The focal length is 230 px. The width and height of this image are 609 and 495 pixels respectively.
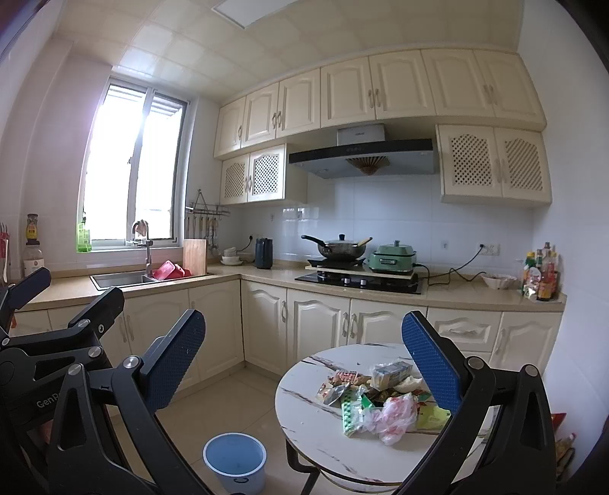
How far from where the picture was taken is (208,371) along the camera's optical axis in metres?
1.28

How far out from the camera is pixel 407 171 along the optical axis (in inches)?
55.97

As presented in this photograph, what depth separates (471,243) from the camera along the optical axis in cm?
125.5

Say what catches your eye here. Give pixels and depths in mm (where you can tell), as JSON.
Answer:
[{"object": "bin", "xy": [235, 462]}, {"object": "trash", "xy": [375, 399]}, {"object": "round table", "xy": [305, 411], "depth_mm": 401}]

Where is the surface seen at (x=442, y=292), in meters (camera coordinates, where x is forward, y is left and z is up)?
(1.041, -0.732, -0.251)

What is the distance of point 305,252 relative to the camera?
1.92 metres

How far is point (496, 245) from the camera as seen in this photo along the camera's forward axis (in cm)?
115.6

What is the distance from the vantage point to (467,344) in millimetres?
824

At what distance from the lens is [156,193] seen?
1.62 metres

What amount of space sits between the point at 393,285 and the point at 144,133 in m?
2.19

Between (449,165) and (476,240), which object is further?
(476,240)

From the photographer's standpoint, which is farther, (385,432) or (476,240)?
(476,240)

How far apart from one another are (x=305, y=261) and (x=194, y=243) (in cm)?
88.6

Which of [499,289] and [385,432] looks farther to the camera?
[499,289]

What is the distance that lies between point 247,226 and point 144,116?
146.4cm

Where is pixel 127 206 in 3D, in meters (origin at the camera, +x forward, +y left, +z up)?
(1.387, 1.298, 0.281)

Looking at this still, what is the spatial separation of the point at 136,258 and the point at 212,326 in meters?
0.71

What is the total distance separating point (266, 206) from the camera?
2.04 metres
